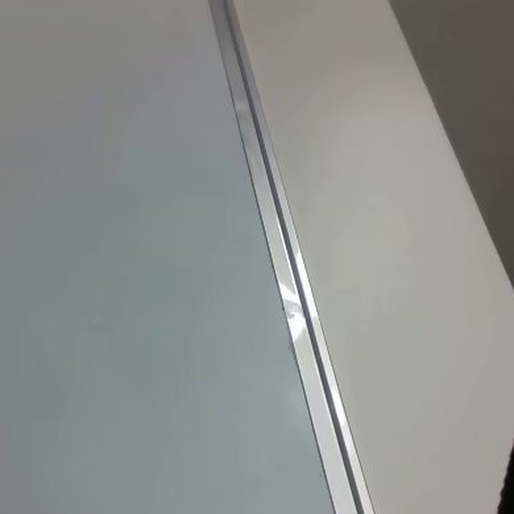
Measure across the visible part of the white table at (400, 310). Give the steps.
Physical span ≈ 11.8 cm
Endpoints: (315, 334), (509, 280)
Span in pixels = √((509 − 315)² + (334 − 280)²) = 201 px
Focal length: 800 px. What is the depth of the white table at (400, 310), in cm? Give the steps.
Distance from the camera = focal length × physical span / span in pixels = 800 × 11.8 / 201 = 47.0 cm
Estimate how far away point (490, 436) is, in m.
0.397
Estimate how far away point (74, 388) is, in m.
0.410
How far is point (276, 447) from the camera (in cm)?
39.4
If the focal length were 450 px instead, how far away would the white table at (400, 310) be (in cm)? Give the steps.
Distance from the camera = focal length × physical span / span in pixels = 450 × 11.8 / 201 = 26.4 cm
